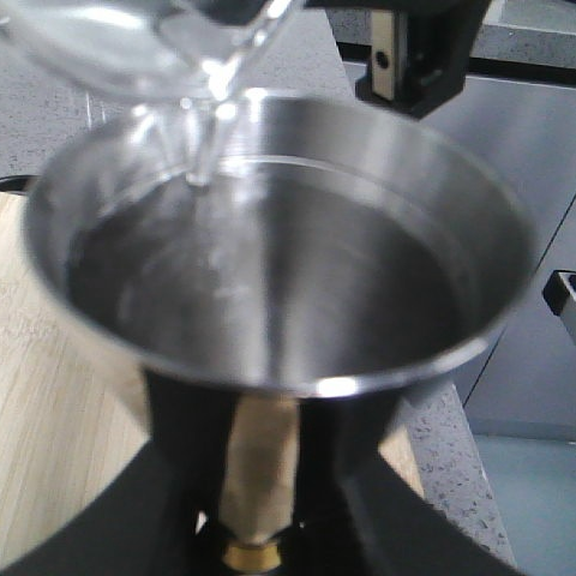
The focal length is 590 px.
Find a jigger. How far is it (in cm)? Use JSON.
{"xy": [349, 258], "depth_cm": 11.7}
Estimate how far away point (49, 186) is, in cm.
9.2
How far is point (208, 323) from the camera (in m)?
0.114
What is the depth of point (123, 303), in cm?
10.6
